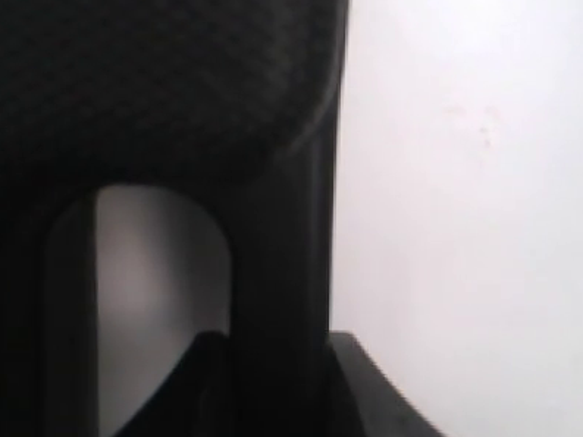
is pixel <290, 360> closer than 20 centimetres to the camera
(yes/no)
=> Yes
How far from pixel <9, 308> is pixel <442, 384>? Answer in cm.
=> 9.5 centimetres
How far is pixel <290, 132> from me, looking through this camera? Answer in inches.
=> 3.3 inches
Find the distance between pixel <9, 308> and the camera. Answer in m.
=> 0.089 metres
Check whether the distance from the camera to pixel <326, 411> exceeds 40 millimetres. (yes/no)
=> Yes
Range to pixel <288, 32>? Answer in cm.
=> 7.9 centimetres
